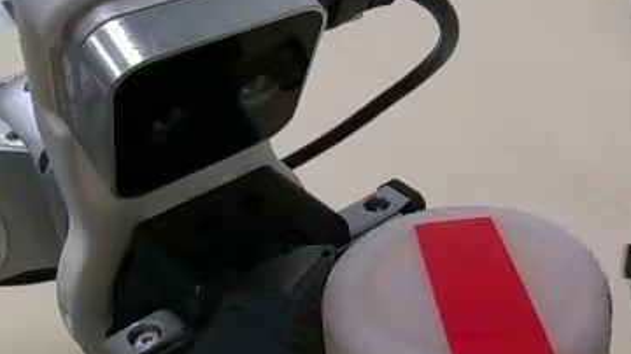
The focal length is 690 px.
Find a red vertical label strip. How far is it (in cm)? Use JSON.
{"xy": [502, 351], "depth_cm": 8.5}
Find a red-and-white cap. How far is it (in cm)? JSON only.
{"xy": [467, 314], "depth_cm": 9.0}
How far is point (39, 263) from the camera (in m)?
0.210
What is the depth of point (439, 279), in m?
0.095
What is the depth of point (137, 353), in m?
0.139
